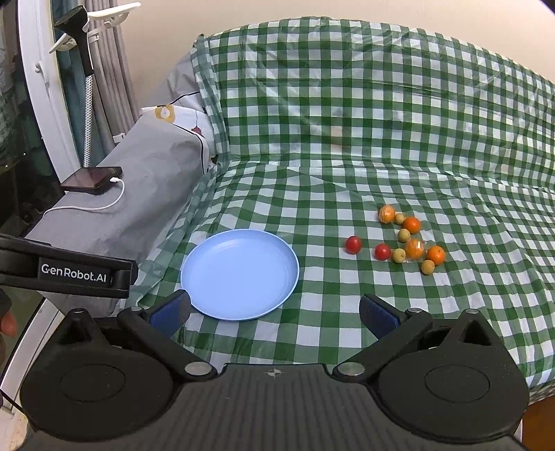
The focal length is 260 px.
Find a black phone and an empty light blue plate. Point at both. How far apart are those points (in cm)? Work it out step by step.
Black phone: pixel (92, 179), depth ~ 40.2 cm
Empty light blue plate: pixel (239, 274), depth ~ 44.3 cm
Difference across the image ~ 34.1 cm
Depth difference = 44.3 - 40.2 = 4.1 cm
Straight-line distance = sqrt(difference across the image**2 + depth difference**2) = sqrt(34.1**2 + 4.1**2) = 34.3 cm
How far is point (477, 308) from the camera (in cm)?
33.4
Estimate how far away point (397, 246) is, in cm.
47.8
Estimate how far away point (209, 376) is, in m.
0.055
